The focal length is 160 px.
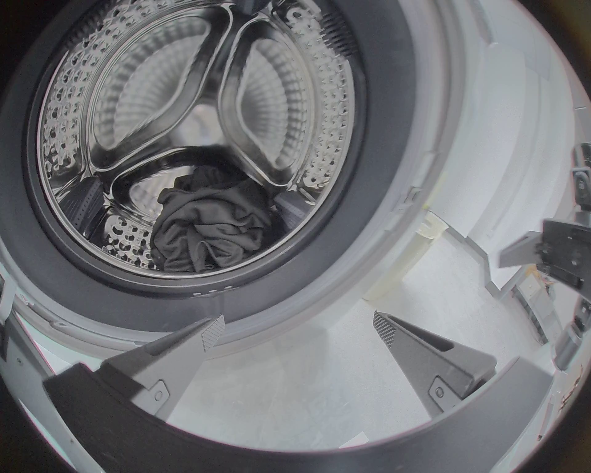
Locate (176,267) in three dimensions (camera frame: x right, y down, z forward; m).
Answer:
(-0.149, 0.039, 0.170)

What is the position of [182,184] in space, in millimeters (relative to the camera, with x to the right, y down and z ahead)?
(-158, -72, 192)

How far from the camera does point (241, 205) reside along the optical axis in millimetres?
210

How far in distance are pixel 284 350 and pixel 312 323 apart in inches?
8.77

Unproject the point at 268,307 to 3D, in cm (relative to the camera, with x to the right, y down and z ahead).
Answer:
(-2.8, 7.6, 16.0)

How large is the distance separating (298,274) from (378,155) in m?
0.140

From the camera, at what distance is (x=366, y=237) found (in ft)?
0.462

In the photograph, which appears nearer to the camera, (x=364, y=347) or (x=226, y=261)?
(x=226, y=261)

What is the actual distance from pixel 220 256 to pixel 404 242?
0.258 meters

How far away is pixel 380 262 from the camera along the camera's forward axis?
8.20 inches

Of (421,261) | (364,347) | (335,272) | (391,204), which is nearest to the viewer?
(391,204)

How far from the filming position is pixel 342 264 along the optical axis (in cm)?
15.4

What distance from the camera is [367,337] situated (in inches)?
17.99

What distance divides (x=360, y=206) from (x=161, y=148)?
1.107 feet

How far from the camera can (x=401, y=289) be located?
661 millimetres

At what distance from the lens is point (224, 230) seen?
0.648 ft

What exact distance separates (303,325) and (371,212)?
0.651ft

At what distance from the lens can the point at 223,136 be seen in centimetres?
25.8

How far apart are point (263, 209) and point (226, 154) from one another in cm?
16.4

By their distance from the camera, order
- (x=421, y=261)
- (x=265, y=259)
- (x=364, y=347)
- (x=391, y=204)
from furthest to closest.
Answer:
1. (x=421, y=261)
2. (x=364, y=347)
3. (x=265, y=259)
4. (x=391, y=204)

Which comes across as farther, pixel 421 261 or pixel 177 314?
pixel 421 261

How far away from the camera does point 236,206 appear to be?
0.207m

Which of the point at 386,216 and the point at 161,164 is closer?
the point at 386,216
